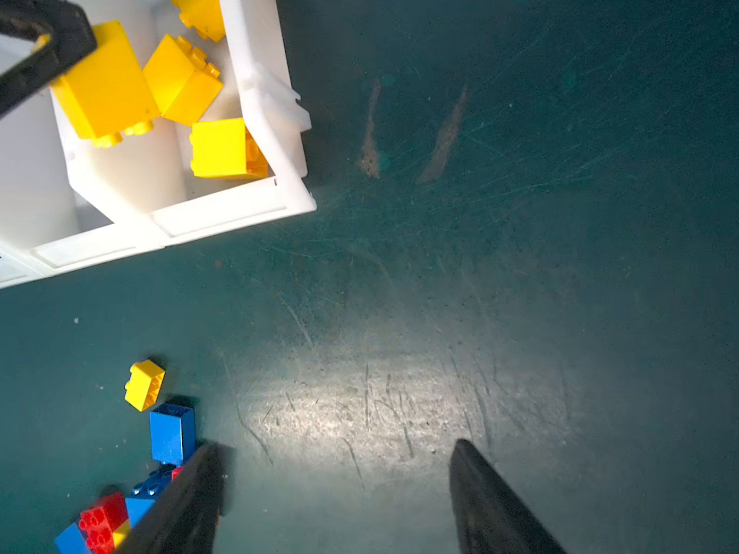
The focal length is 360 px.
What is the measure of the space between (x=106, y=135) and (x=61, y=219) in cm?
19.4

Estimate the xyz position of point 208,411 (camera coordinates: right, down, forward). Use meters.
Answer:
(-0.132, 0.102, 0.279)

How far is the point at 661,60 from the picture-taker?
0.636 feet

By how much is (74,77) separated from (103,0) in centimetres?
12.7

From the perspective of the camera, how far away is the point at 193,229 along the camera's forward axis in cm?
22.3

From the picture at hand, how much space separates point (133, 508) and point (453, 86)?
1.206ft

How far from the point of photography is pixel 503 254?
22.0 centimetres

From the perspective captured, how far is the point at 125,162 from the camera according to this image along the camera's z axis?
0.672 feet

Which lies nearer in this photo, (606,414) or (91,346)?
(606,414)

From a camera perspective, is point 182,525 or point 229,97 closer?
point 182,525

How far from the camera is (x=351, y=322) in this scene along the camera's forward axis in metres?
0.245

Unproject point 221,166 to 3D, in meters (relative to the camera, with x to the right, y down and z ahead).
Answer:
(-0.094, -0.066, 0.214)

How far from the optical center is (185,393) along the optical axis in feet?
0.927

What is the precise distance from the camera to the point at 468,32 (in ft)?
0.684

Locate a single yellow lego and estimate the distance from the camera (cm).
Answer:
(144, 385), 27.3 cm

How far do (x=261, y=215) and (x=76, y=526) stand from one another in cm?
34.1

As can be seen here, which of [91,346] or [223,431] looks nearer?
[223,431]

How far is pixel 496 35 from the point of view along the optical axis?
206mm
